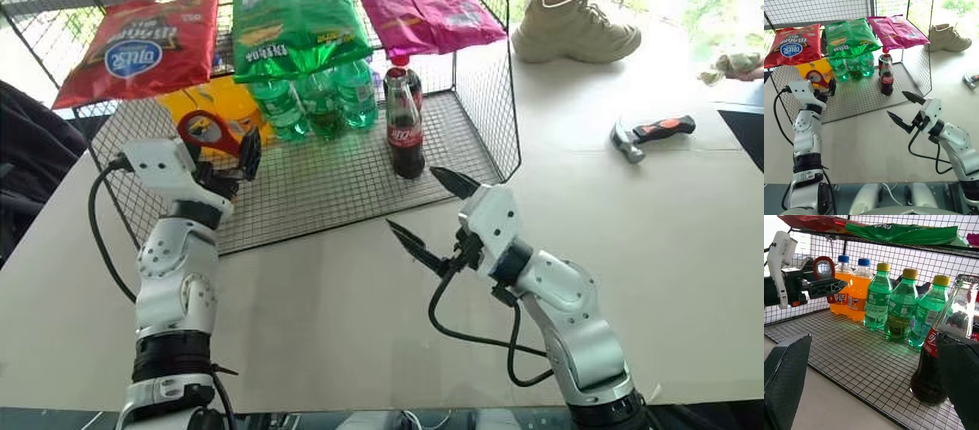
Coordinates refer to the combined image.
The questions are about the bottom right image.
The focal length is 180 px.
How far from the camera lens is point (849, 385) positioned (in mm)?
261

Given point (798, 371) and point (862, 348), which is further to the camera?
point (862, 348)

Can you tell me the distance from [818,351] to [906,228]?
0.243m

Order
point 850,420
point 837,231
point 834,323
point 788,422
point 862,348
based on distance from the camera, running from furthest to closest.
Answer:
point 834,323, point 862,348, point 837,231, point 850,420, point 788,422

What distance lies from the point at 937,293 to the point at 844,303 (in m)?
0.237

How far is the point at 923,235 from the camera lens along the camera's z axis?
0.669 feet

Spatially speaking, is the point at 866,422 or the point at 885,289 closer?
the point at 866,422

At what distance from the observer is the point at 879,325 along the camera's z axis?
43.9 cm

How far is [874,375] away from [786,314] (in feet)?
0.957

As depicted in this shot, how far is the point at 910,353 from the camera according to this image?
1.238 ft

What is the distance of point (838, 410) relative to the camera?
8.71 inches

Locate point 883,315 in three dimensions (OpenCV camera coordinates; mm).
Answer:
(29, -17, 424)

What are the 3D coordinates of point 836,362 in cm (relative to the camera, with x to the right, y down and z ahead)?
(-6.1, 6.9, 30.3)

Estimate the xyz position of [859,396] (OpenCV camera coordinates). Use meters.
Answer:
(-0.017, 0.104, 0.248)

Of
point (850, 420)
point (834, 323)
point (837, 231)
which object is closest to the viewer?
point (850, 420)

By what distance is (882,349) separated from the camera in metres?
0.373

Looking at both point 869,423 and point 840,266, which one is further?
point 840,266

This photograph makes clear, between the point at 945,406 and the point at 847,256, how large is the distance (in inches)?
15.95

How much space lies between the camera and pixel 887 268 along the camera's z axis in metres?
0.400

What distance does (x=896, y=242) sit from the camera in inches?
8.80

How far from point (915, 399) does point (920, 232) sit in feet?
0.735

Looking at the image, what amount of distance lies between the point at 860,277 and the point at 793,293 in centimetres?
20.9

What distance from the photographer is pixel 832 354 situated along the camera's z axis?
12.66 inches
